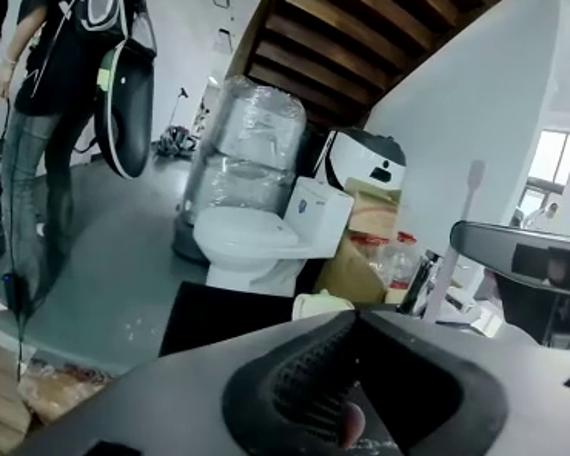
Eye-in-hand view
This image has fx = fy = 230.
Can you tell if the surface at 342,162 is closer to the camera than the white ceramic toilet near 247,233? no
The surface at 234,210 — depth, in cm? ~121.2cm
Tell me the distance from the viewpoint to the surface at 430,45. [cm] ~123.0cm
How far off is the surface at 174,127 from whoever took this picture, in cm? ~463.3cm
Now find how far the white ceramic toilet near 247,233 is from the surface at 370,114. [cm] ~185.9cm
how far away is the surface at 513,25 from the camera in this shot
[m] ~0.664m
